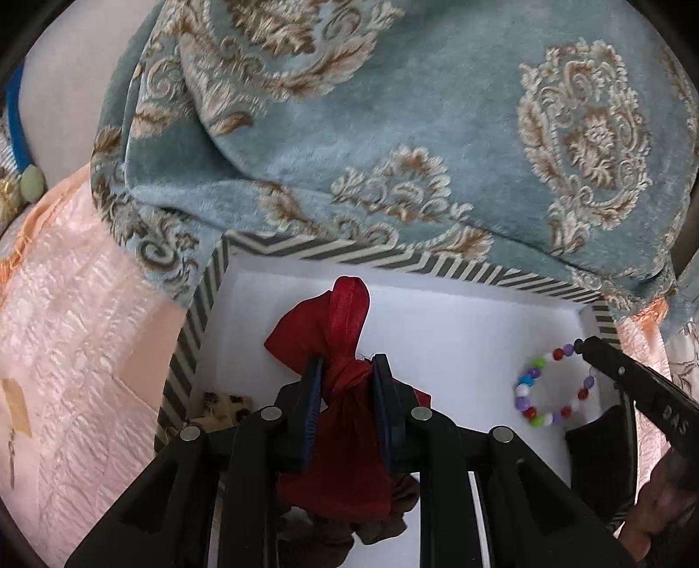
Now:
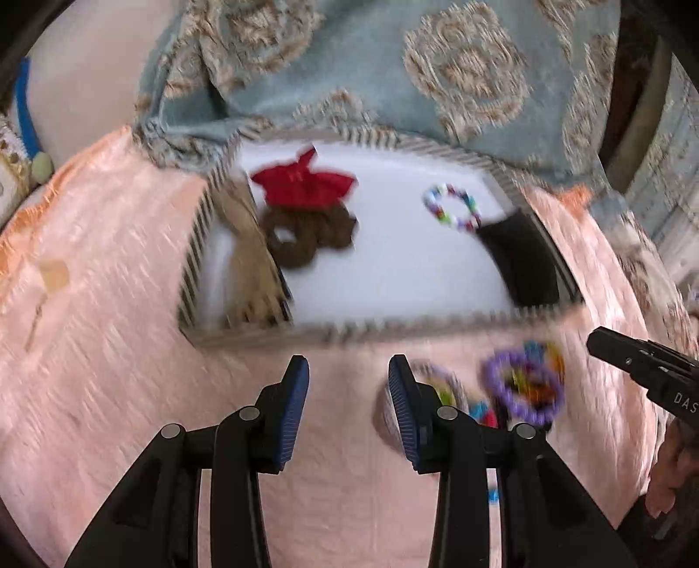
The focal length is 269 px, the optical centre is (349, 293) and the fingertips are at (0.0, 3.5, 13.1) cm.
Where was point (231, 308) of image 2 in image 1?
out of view
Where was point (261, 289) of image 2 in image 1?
out of view
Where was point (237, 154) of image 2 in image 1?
[227, 275]
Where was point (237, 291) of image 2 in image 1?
out of view
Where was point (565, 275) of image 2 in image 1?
[633, 477]
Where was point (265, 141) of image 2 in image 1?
[276, 256]
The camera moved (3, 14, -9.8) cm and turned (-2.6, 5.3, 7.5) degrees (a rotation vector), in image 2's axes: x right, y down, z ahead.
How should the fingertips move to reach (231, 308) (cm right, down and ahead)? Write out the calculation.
Match in image 1: out of view, so can't triangulate
Depth ≈ 13.9 cm
Right of the camera ≈ -6.5 cm
Down from the camera ≈ 0.8 cm
From the fingertips = (right, down, depth) − fingertips = (-6.5, 0.8, 13.9) − (0.0, 3.5, 13.1) = (-6.5, -2.7, 0.8) cm
Would the fingertips close on that exact spot? no
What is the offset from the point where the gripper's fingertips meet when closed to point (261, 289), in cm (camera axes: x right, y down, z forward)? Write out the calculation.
Match in image 1: out of view, so can't triangulate
Depth ≈ 14.1 cm
Right of the camera ≈ -4.8 cm
Down from the camera ≈ -0.2 cm
From the fingertips = (right, down, depth) − fingertips = (-4.8, -0.2, 14.1) − (0.0, 3.5, 13.1) = (-4.8, -3.7, 1.0) cm
Would the fingertips close on that exact spot? no
